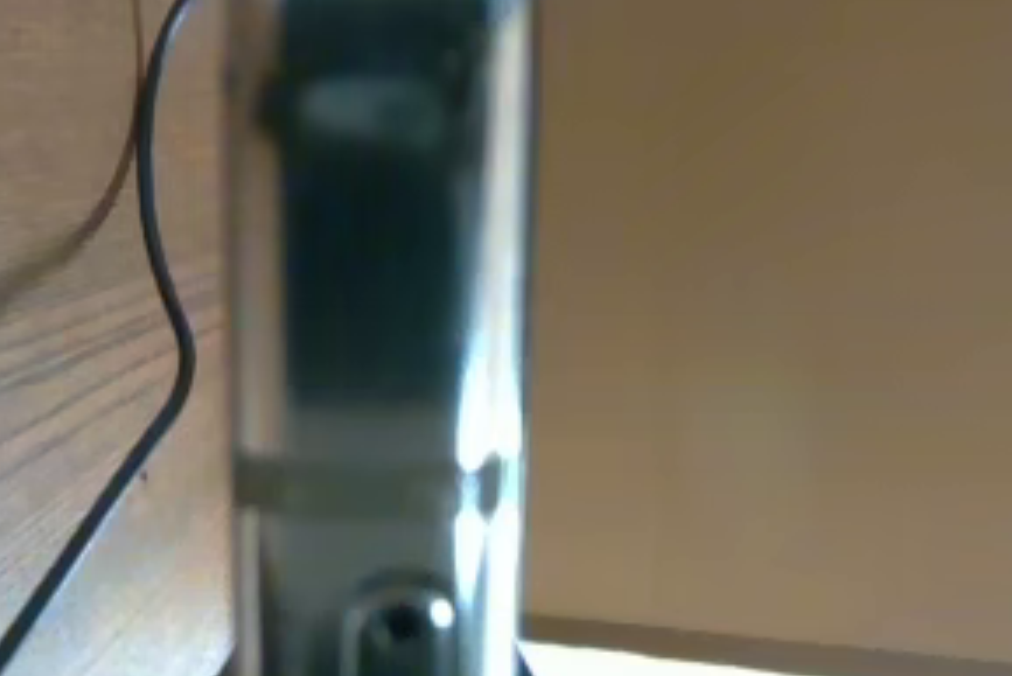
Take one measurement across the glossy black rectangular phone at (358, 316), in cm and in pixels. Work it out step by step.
Actual size ≈ 1.5 cm
Opposite edges: (236, 316), (523, 316)
Size in the image = 523 − 236 = 287 px
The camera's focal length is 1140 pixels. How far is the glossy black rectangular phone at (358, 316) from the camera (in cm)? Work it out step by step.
Distance = focal length × actual size / size in the image = 1140 × 1.5 / 287 = 6.0 cm
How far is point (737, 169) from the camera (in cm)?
92.3
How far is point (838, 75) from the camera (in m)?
0.898
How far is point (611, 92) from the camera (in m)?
0.940
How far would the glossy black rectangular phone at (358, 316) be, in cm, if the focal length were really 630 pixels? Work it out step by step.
Distance = focal length × actual size / size in the image = 630 × 1.5 / 287 = 3.3 cm
